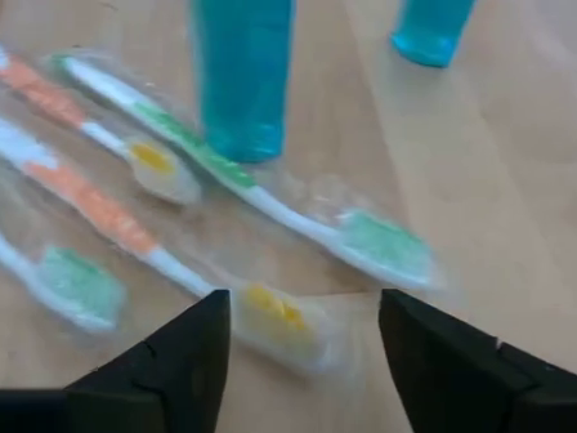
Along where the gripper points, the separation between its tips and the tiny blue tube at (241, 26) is 3.2 cm.
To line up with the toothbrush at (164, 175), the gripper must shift left.
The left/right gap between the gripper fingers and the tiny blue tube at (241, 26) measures 1.7 cm left.
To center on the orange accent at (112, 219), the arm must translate left.
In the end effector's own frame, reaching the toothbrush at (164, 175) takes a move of 4.9 cm left, 2.1 cm up and 5.9 cm forward.
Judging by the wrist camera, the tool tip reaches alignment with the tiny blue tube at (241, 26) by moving up.
